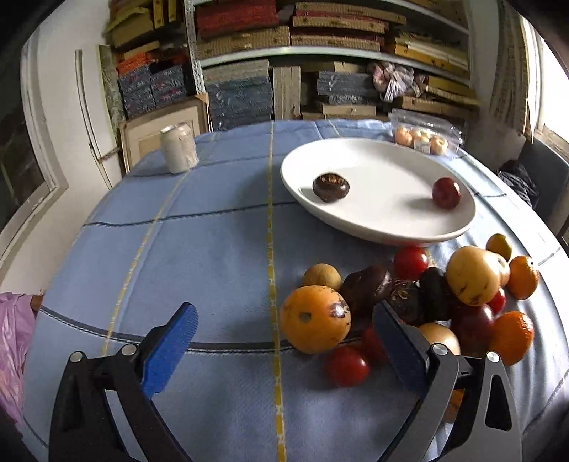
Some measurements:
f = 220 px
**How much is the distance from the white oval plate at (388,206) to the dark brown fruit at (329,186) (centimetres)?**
7.5

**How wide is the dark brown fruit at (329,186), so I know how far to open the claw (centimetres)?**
4.0

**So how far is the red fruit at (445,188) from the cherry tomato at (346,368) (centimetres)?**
23.6

